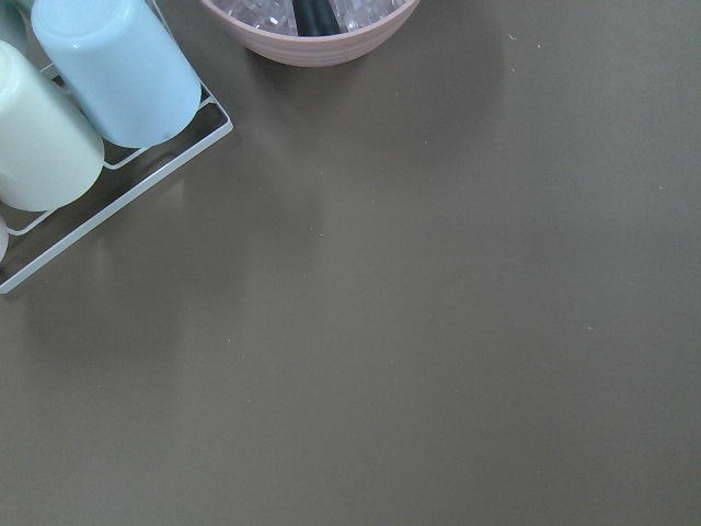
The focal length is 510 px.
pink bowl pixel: (312, 52)
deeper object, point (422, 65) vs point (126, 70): point (422, 65)
